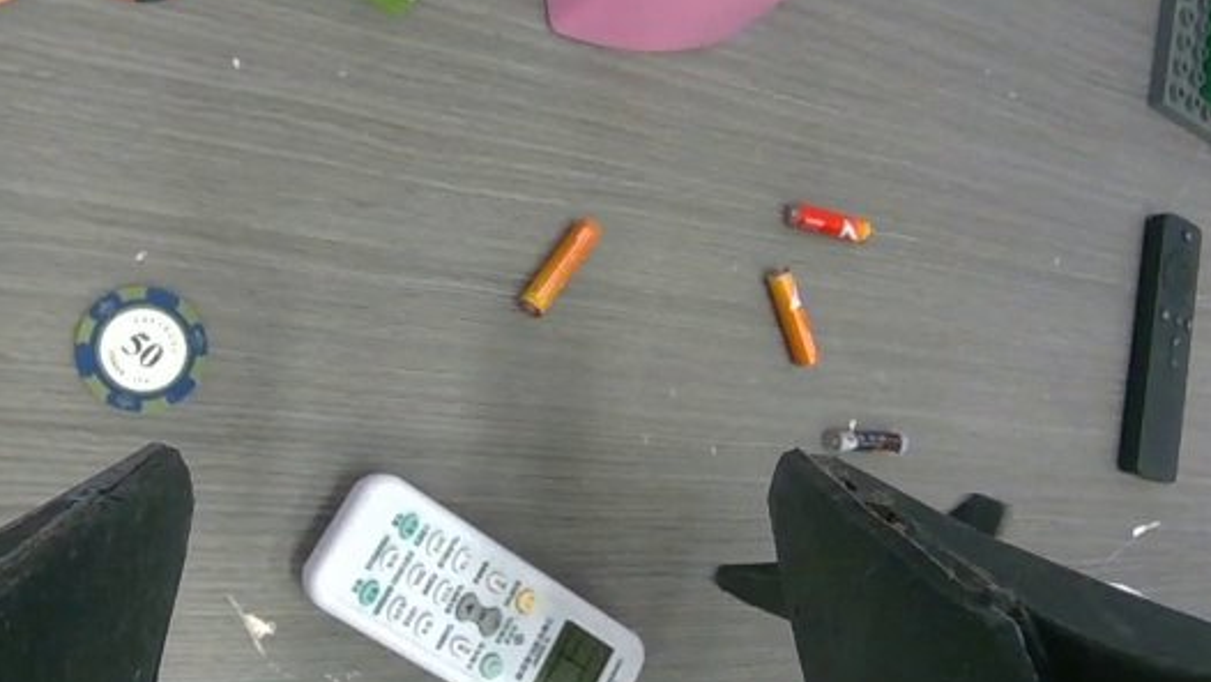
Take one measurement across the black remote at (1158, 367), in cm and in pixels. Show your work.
Real size: about 15.0 cm
Edges: (1146, 477), (1175, 216)
Apparent size = sqrt((1175 - 1146)^2 + (477 - 216)^2) = 263 px
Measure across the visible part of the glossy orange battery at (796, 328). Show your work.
Real size: about 4.4 cm
Edges: (778, 269), (807, 364)
Apparent size = sqrt((807 - 778)^2 + (364 - 269)^2) = 99 px
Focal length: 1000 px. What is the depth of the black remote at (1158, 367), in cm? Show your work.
Distance from the camera = focal length * real size / apparent size = 1000 * 15.0 / 263 = 57.0 cm
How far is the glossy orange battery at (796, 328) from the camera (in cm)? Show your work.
Distance from the camera = focal length * real size / apparent size = 1000 * 4.4 / 99 = 44.4 cm
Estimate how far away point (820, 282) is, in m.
0.450
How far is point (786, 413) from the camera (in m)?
0.439
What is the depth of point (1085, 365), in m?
0.538
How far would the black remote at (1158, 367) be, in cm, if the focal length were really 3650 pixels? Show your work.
Distance from the camera = focal length * real size / apparent size = 3650 * 15.0 / 263 = 208.2 cm
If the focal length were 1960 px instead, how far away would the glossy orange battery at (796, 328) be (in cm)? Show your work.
Distance from the camera = focal length * real size / apparent size = 1960 * 4.4 / 99 = 87.1 cm
